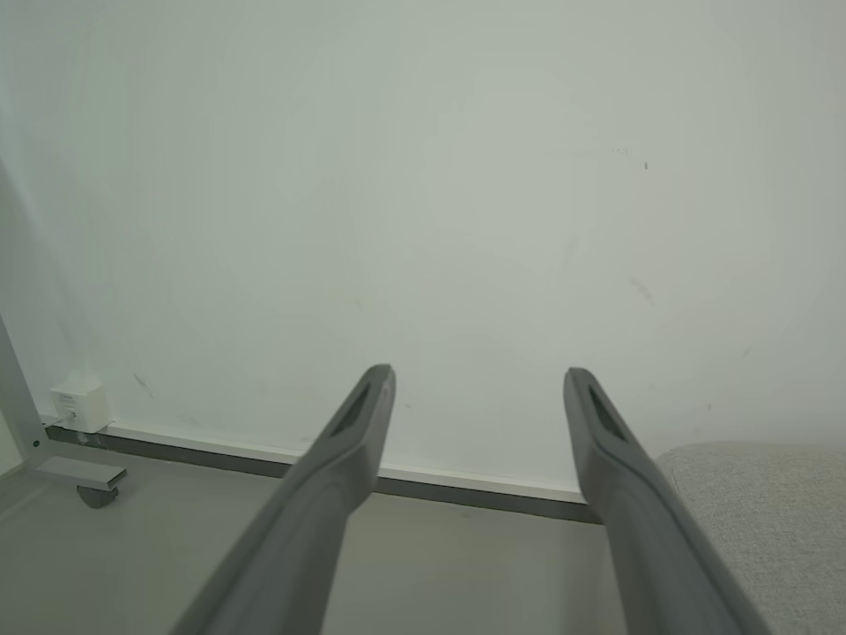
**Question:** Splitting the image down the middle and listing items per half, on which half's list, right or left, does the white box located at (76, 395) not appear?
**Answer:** right

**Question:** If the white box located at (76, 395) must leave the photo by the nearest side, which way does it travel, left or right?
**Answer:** left

